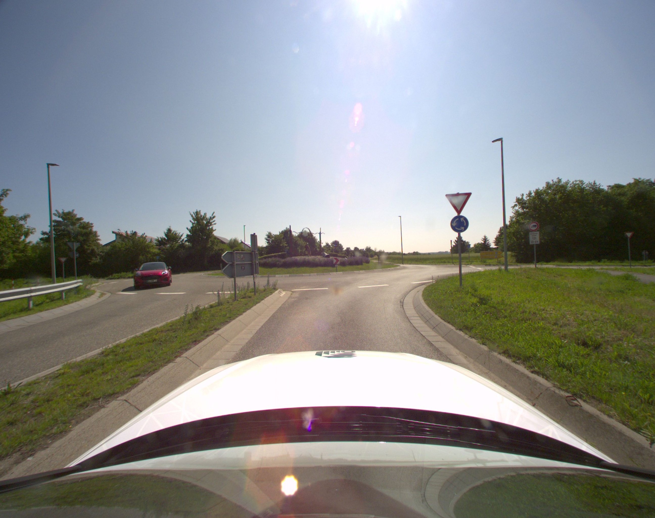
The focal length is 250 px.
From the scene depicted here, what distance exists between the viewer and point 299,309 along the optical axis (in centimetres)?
706

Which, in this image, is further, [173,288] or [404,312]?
[173,288]

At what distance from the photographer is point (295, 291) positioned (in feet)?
34.6

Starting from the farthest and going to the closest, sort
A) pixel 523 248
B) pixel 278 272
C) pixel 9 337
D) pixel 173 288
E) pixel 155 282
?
1. pixel 523 248
2. pixel 278 272
3. pixel 155 282
4. pixel 173 288
5. pixel 9 337

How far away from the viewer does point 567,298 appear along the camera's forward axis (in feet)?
21.8

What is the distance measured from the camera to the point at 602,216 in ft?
120

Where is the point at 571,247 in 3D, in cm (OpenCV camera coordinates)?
(3774, -161, 3861)

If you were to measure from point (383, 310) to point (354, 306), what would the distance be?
0.96 m

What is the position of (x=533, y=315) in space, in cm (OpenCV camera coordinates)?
(406, 114, 494)

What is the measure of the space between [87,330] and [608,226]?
60.5 meters

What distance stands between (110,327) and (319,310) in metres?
5.10

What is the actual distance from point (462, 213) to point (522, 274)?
26.4 feet

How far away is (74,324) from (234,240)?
168 feet

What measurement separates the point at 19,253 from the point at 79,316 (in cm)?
2851

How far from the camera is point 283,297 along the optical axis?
9.24 metres

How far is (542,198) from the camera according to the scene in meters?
39.3

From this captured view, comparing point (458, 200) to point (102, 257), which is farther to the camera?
point (102, 257)

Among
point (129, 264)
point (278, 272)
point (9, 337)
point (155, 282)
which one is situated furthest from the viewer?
point (129, 264)

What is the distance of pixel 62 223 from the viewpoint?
38.9m

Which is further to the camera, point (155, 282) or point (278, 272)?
point (278, 272)

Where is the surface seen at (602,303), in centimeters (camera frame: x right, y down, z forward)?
(633, 106, 573)

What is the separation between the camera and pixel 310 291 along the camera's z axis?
34.2 ft

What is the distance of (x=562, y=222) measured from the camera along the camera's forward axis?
132ft
